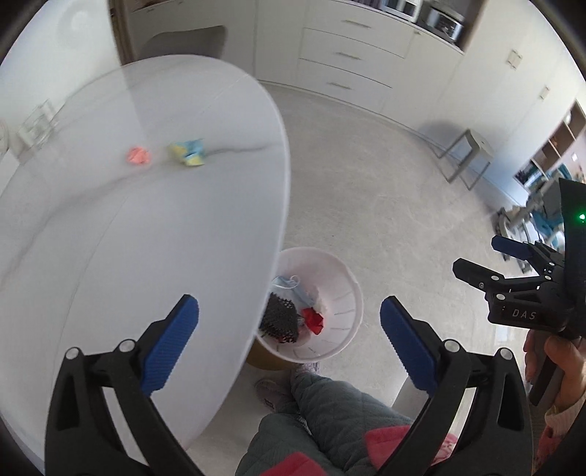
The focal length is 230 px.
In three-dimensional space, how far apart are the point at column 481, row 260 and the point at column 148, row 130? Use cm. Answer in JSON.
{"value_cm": 192.5}
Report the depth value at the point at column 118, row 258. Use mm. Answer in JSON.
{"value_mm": 228}
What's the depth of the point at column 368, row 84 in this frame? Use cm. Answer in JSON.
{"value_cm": 143.4}
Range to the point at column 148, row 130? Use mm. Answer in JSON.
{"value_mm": 328}
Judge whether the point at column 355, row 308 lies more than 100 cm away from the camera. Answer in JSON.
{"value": false}
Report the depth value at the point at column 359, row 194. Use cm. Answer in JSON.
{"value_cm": 126.7}
